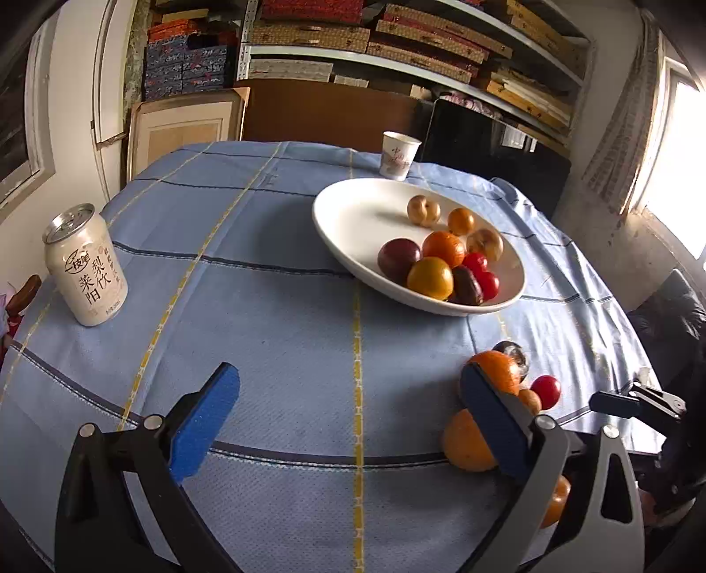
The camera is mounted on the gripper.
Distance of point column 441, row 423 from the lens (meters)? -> I'd estimate 0.167 m.
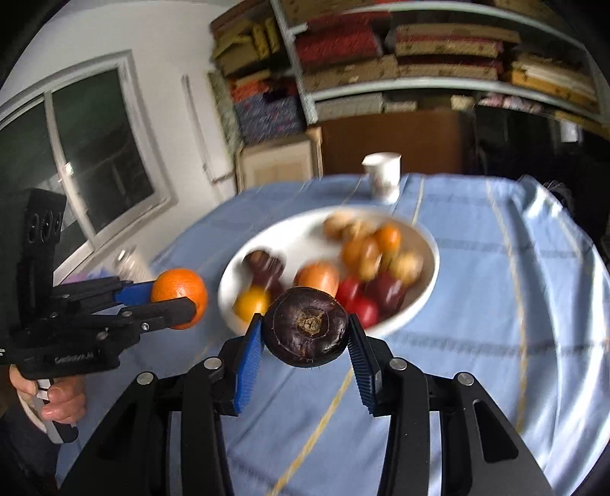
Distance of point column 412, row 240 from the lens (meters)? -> I'd estimate 0.271 m.
